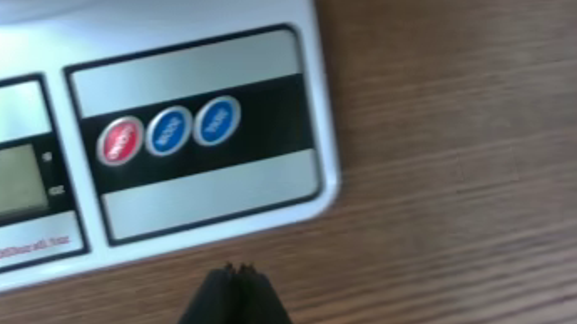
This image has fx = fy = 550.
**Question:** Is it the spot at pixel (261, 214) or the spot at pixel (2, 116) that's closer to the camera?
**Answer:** The spot at pixel (2, 116) is closest.

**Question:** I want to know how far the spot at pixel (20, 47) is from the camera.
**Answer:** Around 141 millimeters.

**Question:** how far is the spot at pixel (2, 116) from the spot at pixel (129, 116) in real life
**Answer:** Best guess: 35 millimeters.

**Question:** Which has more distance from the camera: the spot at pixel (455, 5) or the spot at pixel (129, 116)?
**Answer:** Looks like the spot at pixel (455, 5).

